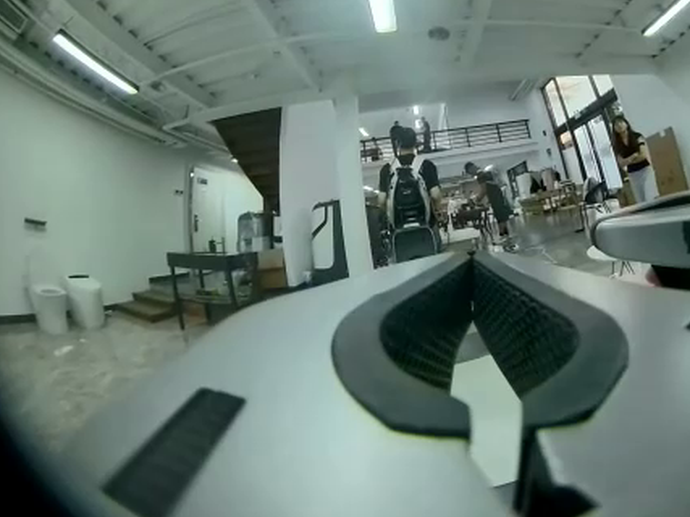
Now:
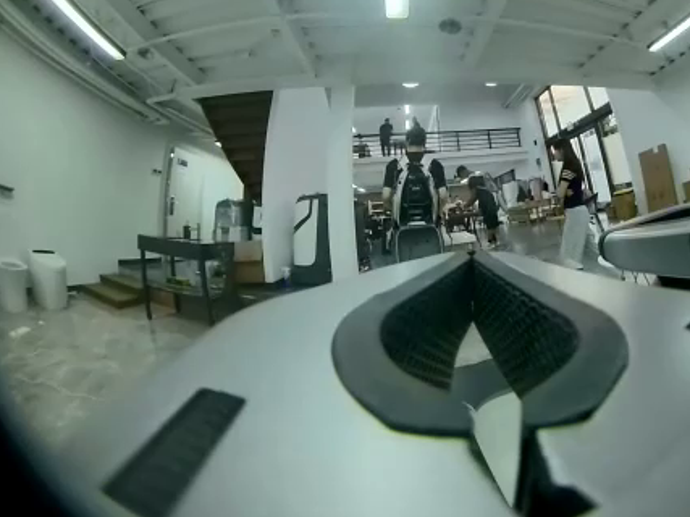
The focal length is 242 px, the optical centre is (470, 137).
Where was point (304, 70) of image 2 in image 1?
[308, 85]
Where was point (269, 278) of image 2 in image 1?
[291, 283]
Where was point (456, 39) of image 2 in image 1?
[448, 43]
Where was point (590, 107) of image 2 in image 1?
[596, 94]
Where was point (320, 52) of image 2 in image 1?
[321, 68]
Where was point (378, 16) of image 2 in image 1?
[370, 31]
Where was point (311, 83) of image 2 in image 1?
[316, 97]
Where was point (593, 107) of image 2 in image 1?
[599, 94]
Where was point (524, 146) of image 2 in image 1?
[533, 137]
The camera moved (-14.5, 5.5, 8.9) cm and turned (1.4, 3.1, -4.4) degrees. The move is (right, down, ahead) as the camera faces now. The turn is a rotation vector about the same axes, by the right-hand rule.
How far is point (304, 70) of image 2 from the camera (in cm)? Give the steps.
In image 1: (308, 85)
Lens distortion: too large to triangulate
Depth by eye: about 233.9 cm
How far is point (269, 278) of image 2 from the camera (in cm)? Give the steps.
In image 1: (291, 283)
Lens distortion: too large to triangulate
Depth by eye: about 186.6 cm
